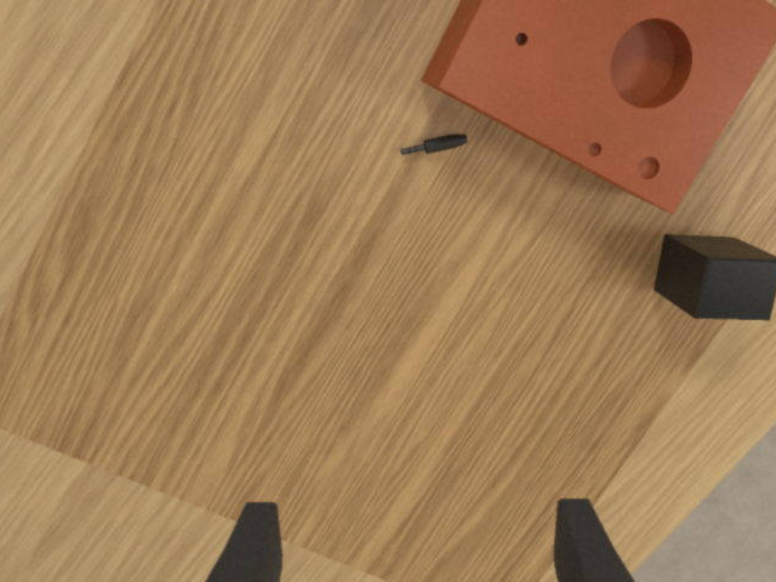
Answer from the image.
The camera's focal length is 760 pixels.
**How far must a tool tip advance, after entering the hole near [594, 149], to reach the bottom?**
~0.3cm.

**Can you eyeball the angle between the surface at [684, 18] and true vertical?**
~90°.

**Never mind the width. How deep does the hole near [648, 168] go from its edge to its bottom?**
~0.4cm.

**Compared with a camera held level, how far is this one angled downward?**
~70°.

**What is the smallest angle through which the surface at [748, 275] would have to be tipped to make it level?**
~0°.

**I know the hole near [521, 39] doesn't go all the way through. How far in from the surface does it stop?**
~1.2cm.

